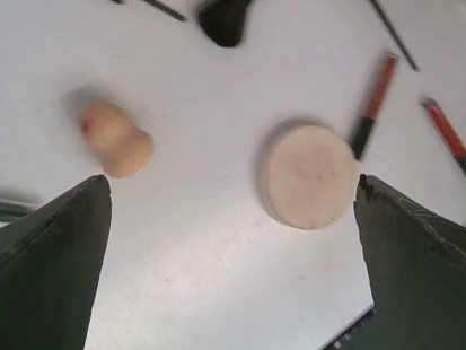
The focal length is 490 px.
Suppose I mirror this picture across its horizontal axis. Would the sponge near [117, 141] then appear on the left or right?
left
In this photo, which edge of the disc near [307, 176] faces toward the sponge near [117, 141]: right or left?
left
